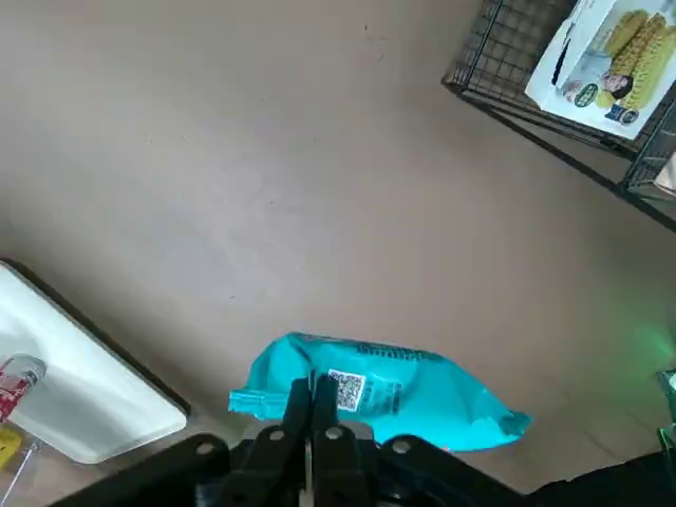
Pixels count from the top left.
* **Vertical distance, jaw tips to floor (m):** 0.313
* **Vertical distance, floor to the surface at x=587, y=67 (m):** 0.062
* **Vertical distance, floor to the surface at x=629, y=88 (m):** 0.056
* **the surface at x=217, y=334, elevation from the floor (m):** 0.000
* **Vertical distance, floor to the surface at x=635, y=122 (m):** 0.052
